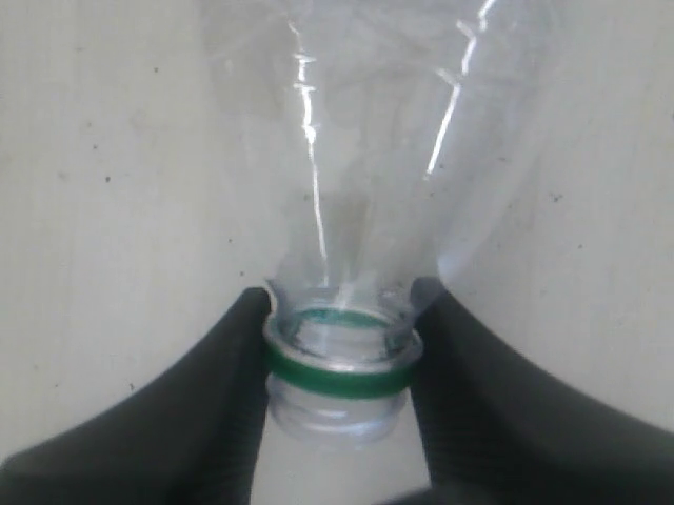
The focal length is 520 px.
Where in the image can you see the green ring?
(337,375)

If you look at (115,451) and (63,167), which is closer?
(115,451)

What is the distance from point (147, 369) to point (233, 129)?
0.076 metres

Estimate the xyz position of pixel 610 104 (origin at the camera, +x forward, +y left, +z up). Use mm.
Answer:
(120, -63, 29)

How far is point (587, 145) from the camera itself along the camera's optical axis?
0.122 m

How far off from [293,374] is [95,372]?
0.089m

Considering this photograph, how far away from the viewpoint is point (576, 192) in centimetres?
12.4

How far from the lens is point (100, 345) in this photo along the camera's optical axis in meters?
0.159

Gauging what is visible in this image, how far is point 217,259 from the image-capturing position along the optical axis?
0.482 ft

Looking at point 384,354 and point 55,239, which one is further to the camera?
point 55,239

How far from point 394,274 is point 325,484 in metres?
0.064

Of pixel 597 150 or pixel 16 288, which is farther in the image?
pixel 16 288

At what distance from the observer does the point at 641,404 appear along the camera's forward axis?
0.127 metres

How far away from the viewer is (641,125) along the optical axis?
11.9cm

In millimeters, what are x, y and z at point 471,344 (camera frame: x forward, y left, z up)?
(91, -24, -20)

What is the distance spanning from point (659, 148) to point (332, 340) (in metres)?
0.086

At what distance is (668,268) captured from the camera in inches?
4.79

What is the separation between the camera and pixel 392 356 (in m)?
0.102
